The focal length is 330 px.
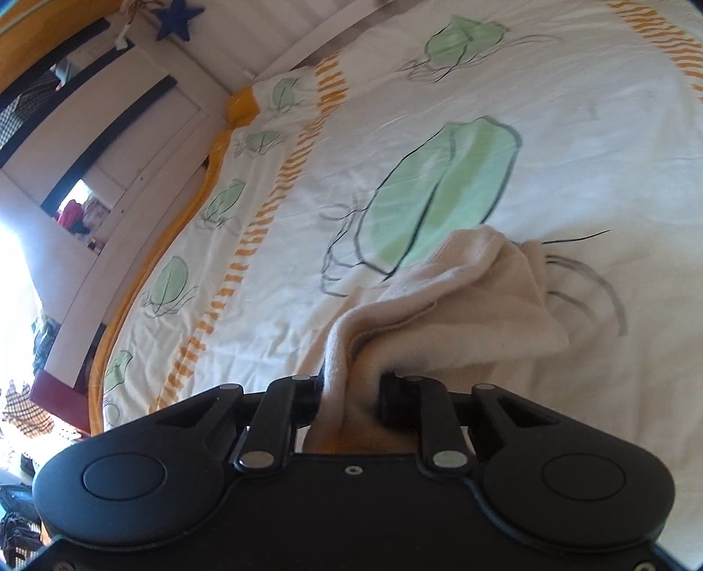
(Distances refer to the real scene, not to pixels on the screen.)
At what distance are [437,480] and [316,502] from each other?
2.2 cm

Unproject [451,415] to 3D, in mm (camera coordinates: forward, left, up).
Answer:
(73, -23, -31)

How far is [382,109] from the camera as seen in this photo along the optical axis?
615 mm

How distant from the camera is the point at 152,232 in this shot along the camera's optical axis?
35.28 inches

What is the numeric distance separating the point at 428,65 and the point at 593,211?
61.0cm

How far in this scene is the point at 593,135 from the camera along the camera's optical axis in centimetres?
24.0

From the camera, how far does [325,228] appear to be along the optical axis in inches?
19.36

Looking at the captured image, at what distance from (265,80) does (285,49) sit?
13.8 centimetres

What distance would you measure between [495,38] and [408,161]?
418 millimetres

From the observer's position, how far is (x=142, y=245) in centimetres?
86.8

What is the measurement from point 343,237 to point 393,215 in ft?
0.260

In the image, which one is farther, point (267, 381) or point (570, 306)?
point (267, 381)

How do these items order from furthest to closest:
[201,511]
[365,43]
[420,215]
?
[365,43] > [420,215] > [201,511]

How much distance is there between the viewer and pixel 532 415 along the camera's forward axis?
0.071m

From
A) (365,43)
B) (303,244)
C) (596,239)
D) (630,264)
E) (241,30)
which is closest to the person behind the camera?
(630,264)

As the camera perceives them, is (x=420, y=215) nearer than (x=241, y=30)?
Yes

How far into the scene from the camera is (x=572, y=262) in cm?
20.2

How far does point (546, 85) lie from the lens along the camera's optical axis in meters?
0.326

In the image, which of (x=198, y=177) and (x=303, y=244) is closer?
(x=303, y=244)

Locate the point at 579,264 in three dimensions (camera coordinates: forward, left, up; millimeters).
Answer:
(197, -162, 17)

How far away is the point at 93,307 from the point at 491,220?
0.996 metres

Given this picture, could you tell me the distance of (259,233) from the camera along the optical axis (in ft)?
2.135

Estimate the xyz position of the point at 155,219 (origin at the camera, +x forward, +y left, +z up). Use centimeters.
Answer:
(90.7, 65.0, 22.0)
